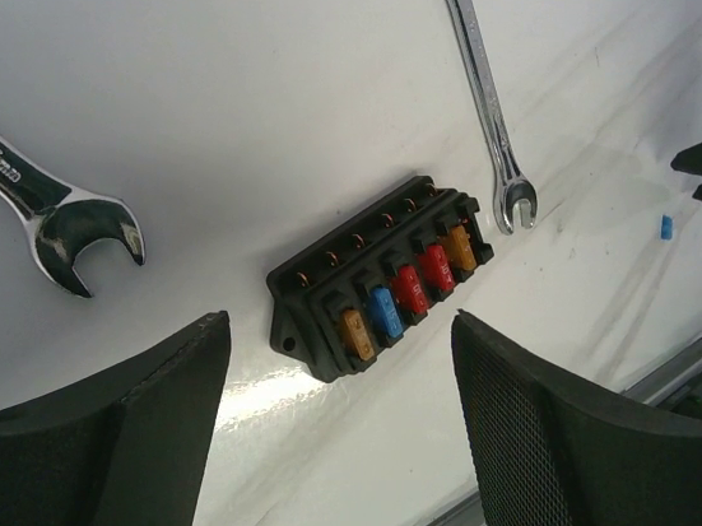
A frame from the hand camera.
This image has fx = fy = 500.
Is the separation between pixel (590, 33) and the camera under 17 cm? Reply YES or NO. NO
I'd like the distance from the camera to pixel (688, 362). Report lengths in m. 0.471 m
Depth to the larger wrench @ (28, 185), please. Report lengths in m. 0.140 m
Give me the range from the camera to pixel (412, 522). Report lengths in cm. 25.5 cm
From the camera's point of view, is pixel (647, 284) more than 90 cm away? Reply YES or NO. NO
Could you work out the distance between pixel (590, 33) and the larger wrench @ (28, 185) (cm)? 33.7 cm
